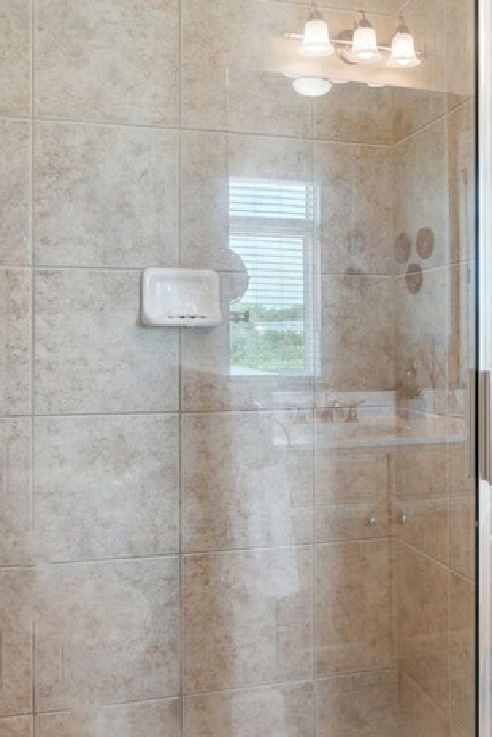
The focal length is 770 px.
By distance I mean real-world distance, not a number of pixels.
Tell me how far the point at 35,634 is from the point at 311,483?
449 mm

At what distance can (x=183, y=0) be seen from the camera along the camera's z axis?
1060 mm

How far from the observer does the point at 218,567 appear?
114cm

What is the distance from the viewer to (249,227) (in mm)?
1072

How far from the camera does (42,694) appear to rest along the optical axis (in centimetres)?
112

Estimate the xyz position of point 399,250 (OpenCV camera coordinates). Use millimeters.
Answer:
(206, -160, 1027)

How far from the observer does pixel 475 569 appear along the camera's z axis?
962 mm

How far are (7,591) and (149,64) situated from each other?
769 mm

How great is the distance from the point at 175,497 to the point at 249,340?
26 centimetres

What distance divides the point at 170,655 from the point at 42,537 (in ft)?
0.84

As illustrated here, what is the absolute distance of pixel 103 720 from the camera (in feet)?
3.71

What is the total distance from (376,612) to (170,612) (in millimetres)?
298

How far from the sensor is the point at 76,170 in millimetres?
1064

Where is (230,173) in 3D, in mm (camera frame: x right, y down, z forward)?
(-21, -275, 1073)

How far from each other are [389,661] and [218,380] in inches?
18.3

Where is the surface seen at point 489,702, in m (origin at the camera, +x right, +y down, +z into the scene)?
(0.30, 0.41, 0.96)

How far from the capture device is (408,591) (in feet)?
3.51

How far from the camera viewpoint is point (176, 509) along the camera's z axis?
3.73ft
